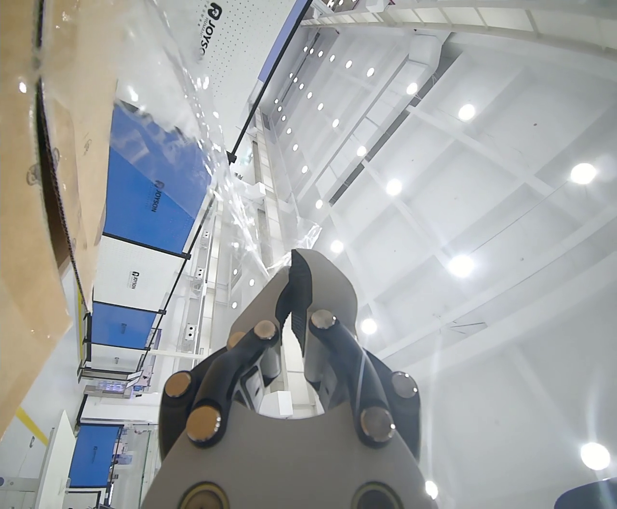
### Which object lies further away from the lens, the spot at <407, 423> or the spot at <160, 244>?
The spot at <160, 244>.

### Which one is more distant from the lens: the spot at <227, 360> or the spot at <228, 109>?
The spot at <228, 109>.

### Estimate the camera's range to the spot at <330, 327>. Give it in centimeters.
7.9 cm.

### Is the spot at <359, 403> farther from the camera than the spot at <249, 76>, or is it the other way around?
The spot at <249, 76>.

